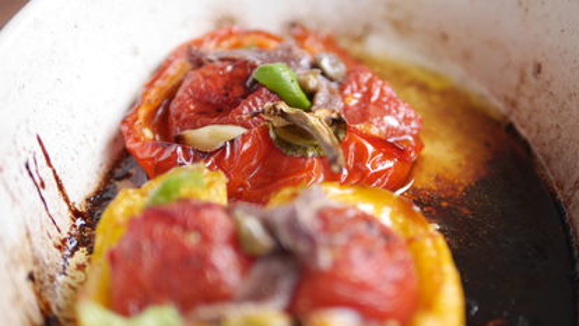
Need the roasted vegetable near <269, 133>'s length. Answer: approx. 8.5 cm
